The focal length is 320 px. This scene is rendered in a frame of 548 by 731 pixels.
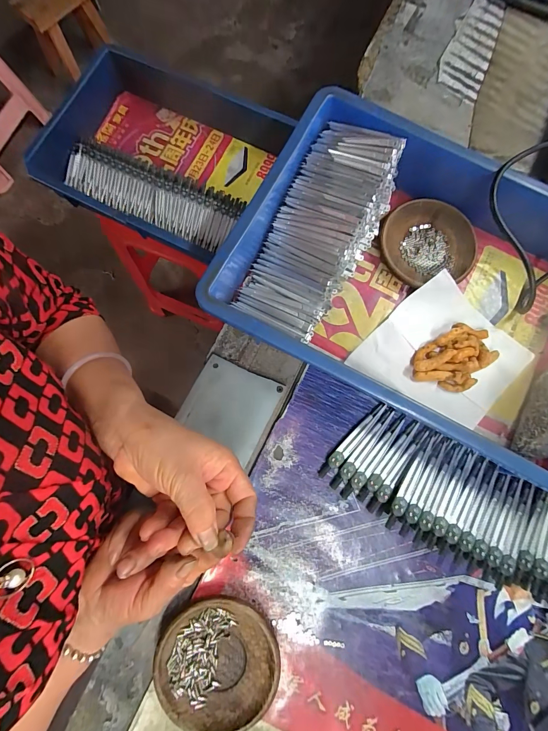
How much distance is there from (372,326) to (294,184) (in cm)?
18.2

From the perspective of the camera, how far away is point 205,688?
299mm

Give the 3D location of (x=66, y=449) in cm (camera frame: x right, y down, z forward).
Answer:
(-14.7, 5.9, 22.3)

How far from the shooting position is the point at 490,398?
35.5 centimetres

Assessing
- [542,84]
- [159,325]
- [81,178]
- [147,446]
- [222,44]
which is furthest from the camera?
[222,44]

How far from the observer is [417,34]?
1.488 ft

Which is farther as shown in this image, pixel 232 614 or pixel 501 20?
pixel 501 20

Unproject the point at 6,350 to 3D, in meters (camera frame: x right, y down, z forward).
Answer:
(-0.179, -0.010, 0.211)

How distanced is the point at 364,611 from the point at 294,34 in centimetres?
169.0

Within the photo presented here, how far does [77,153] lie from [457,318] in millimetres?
678

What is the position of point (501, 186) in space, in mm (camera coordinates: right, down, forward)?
(246, -194, 341)

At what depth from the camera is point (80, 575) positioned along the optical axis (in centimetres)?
22.9

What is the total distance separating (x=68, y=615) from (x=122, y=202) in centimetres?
59.2

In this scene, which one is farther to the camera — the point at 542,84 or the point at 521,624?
the point at 542,84

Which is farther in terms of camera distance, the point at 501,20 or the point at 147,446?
the point at 501,20

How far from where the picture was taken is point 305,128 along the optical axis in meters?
0.337

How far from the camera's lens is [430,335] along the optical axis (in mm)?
368

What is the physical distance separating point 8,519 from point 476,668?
1.419 feet

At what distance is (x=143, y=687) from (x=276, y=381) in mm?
326

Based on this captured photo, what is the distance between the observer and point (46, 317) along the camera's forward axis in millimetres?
291

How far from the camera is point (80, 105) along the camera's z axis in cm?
60.5

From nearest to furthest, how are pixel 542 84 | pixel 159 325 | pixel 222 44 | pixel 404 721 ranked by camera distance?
pixel 404 721 < pixel 542 84 < pixel 159 325 < pixel 222 44

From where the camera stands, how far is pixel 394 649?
12.45 inches
